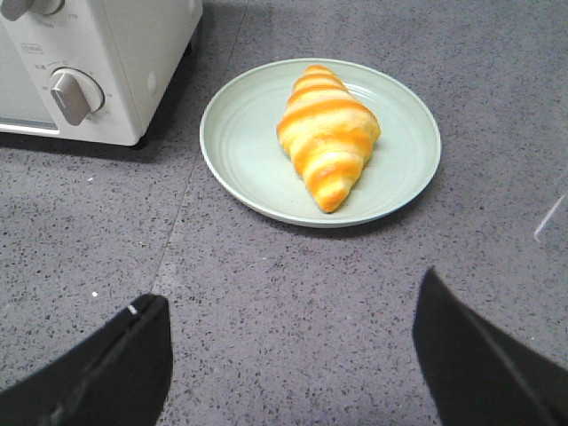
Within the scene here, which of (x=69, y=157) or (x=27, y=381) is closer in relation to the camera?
(x=27, y=381)

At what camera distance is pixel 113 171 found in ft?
1.177

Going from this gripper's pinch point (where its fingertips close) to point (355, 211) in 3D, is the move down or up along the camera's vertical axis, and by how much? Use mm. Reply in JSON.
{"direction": "up", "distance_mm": 26}

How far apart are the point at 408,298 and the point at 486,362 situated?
218 mm

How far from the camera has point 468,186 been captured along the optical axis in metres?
0.354

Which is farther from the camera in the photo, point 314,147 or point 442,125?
point 442,125

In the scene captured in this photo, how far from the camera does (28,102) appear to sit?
32.6cm

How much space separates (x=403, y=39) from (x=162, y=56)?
275 mm

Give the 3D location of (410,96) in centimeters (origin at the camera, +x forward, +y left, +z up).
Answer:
(38.5, -10.9, 9.5)

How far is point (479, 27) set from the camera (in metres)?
0.509

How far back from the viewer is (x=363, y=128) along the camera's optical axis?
33.5 cm

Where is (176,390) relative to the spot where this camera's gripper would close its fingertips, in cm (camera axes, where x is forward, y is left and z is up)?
(13.5, 6.5, -7.6)

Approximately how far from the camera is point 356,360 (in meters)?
0.264

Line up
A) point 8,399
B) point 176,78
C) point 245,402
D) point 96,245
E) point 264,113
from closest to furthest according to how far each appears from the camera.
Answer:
point 8,399
point 245,402
point 96,245
point 264,113
point 176,78

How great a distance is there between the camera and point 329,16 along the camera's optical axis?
524 millimetres

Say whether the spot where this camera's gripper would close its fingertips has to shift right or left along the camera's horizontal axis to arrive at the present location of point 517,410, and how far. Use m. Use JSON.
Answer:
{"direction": "right", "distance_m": 0.035}

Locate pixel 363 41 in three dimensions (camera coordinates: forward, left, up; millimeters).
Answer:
(488, -85, 182)

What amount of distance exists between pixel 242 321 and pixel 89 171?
18.6 centimetres

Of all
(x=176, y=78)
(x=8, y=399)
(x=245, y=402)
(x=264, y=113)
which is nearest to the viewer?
(x=8, y=399)

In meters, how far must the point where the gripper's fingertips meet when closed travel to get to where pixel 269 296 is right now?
0.175

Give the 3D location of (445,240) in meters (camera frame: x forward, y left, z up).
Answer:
(0.320, -0.116, -0.027)

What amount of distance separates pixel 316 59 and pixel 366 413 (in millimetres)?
309

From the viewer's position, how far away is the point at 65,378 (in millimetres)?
76

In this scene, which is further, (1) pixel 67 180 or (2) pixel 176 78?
(2) pixel 176 78

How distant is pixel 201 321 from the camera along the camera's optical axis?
0.278 m

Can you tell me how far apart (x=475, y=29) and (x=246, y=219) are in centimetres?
37.2

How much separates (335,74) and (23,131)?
269 millimetres
